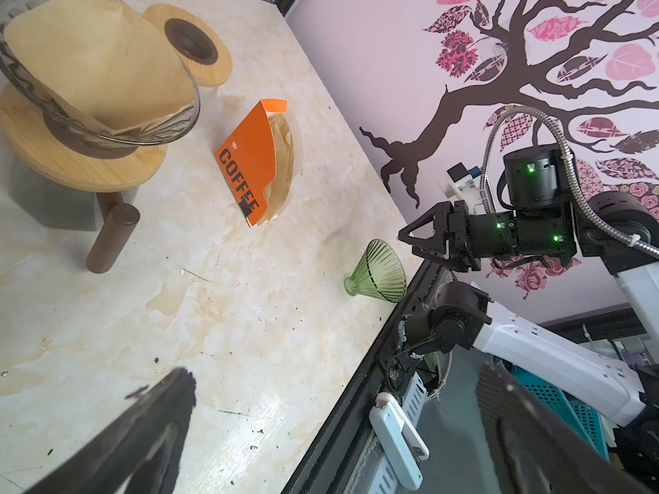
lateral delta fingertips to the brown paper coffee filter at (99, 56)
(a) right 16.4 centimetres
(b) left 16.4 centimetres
(b)
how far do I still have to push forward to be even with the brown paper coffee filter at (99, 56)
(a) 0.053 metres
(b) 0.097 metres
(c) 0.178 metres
(c)
